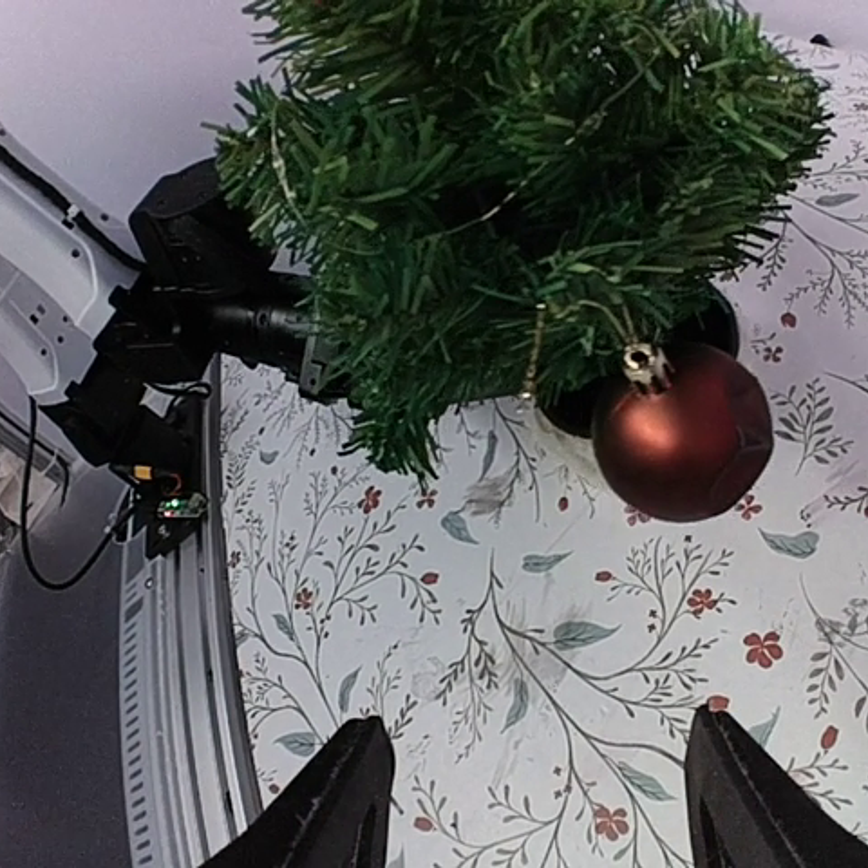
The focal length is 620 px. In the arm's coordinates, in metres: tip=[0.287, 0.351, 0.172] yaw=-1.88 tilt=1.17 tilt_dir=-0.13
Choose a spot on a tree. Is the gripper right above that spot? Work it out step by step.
Tree: at (471, 163)
Going straight down, the gripper lands at: (703, 800)
Error right in the picture: about 0.004 m
Error up in the picture: about 0.125 m
Picture right, in the arm's axes = (cos(yaw), sin(yaw)) = (cos(-1.88), sin(-1.88)) = (-0.304, -0.953)
Picture up, in the arm's axes = (-sin(yaw), cos(yaw)) = (0.953, -0.304)
Move = error right * picture right + error up * picture up = 0.004 * (-0.304, -0.953) + 0.125 * (0.953, -0.304) = (0.118, -0.042) m
Goal = tip + move = (0.287, 0.351) + (0.118, -0.042) = (0.405, 0.309) m
Length of the move = sqrt(0.118^2 + (-0.042)^2) = 0.125 m
Lined up (within 0.02 m)? 0.125 >= 0.02, so no
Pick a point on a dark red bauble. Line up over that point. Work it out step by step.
Dark red bauble: at (682, 451)
Going straight down, the gripper lands at: (703, 800)
Error right in the picture: about 0.027 m (measured parallel to the ground, though from here the point appears left of the landing spot)
Error up in the picture: about 0.085 m
Picture right, in the arm's axes = (cos(yaw), sin(yaw)) = (cos(-1.88), sin(-1.88)) = (-0.304, -0.953)
Picture up, in the arm's axes = (-sin(yaw), cos(yaw)) = (0.953, -0.304)
Move = error right * picture right + error up * picture up = 0.027 * (-0.304, -0.953) + 0.085 * (0.953, -0.304) = (0.073, -0.052) m
Goal = tip + move = (0.287, 0.351) + (0.073, -0.052) = (0.360, 0.299) m
Length of the move = sqrt(0.073^2 + (-0.052)^2) = 0.090 m
Lined up before moving (within 0.02 m)? 0.090 >= 0.02, so no
